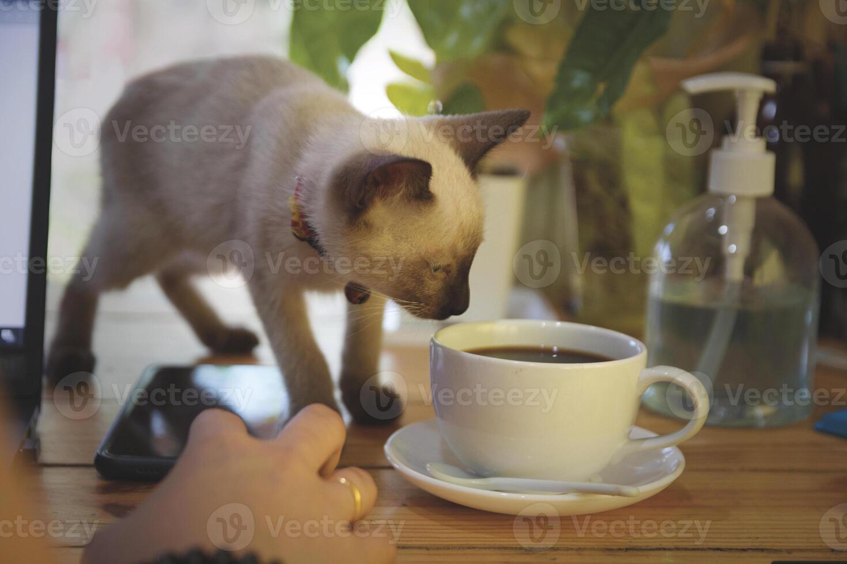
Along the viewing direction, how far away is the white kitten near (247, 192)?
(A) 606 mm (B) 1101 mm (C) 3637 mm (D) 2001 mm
A
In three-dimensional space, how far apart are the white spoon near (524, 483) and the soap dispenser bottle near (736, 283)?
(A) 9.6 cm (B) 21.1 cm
B
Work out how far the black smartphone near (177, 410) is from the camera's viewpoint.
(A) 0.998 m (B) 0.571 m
B
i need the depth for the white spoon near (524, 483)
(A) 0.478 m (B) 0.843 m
A
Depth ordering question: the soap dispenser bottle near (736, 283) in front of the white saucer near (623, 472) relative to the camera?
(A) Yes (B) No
B
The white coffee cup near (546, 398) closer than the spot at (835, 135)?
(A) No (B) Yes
B
